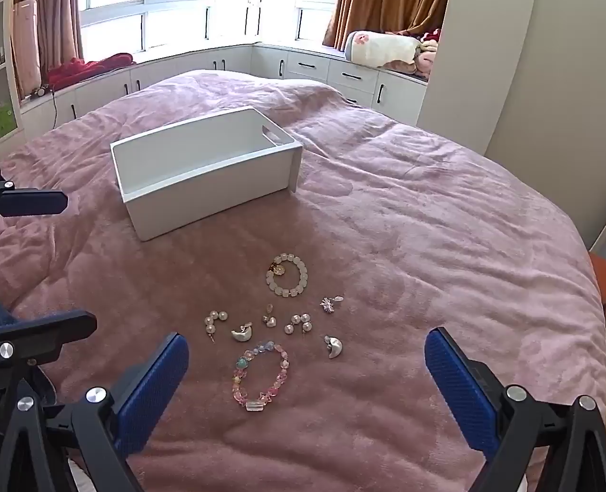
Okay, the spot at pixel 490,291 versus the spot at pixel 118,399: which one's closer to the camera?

The spot at pixel 118,399.

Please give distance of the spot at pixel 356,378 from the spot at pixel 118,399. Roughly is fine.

Approximately 29 centimetres.

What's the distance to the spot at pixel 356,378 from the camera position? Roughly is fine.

31 centimetres from the camera.

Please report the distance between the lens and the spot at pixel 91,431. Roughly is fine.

Around 5 centimetres.

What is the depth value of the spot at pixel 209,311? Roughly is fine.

Maybe 35 centimetres.

